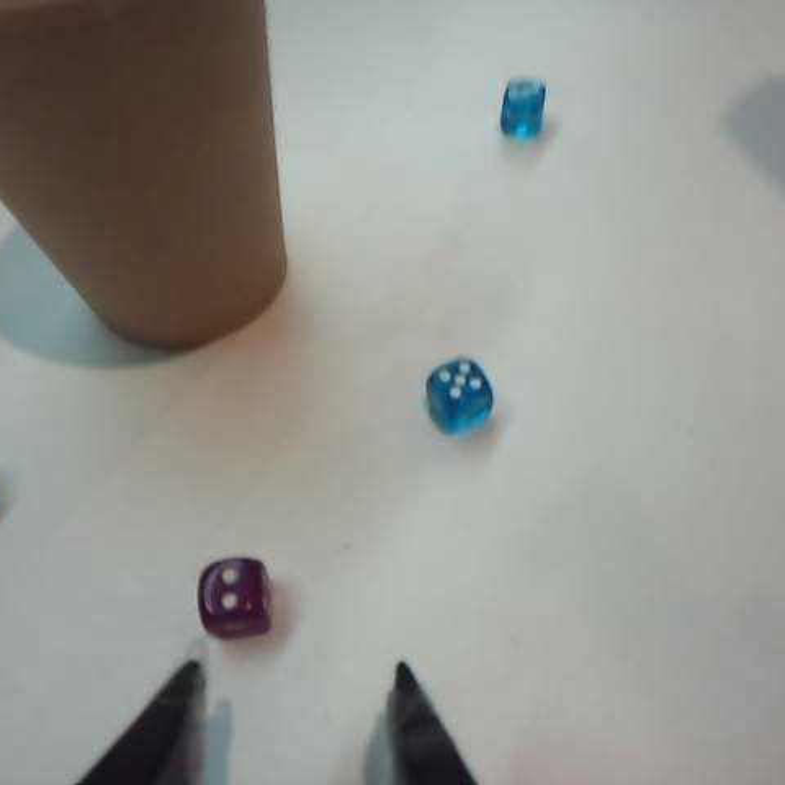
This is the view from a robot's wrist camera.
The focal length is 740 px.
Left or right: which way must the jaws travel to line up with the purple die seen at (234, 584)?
Left.
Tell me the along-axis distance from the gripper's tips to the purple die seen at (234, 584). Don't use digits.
Thirty-eight millimetres.
